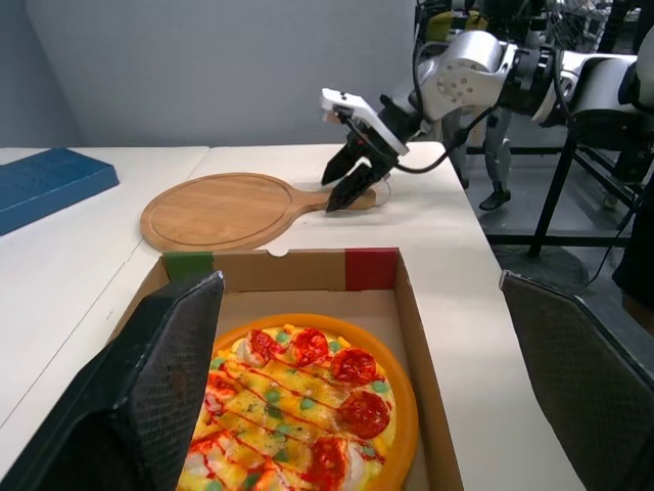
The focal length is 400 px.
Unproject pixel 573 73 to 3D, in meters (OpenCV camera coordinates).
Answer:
(0.225, -0.156, 0.366)

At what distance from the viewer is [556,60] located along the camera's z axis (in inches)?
14.30

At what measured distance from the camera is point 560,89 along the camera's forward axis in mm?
365

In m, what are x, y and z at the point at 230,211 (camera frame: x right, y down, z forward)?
(-0.124, -0.042, 0.517)

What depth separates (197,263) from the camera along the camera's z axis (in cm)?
37.5

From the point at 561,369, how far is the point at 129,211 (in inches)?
22.42

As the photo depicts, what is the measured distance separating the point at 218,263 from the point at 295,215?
0.153 meters

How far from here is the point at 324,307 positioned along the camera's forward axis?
1.237ft

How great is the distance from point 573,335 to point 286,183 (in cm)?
51.5

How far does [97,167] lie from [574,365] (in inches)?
26.41

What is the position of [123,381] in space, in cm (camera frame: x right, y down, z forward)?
(-3.0, 2.0, 5.8)

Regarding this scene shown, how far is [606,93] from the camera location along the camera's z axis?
13.48 inches

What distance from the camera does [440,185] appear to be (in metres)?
0.561

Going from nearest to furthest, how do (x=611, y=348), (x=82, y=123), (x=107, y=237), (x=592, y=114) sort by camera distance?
(x=611, y=348)
(x=592, y=114)
(x=107, y=237)
(x=82, y=123)

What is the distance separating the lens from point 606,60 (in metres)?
0.350

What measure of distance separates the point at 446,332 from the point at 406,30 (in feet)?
1.703

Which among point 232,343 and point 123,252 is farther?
point 123,252

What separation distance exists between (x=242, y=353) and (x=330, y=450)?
0.105 meters

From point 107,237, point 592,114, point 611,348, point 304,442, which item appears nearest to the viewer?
point 611,348

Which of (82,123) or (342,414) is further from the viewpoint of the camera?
(82,123)

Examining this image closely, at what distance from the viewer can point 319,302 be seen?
1.255ft

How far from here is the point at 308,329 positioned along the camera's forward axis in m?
0.324

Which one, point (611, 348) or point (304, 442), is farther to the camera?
point (304, 442)
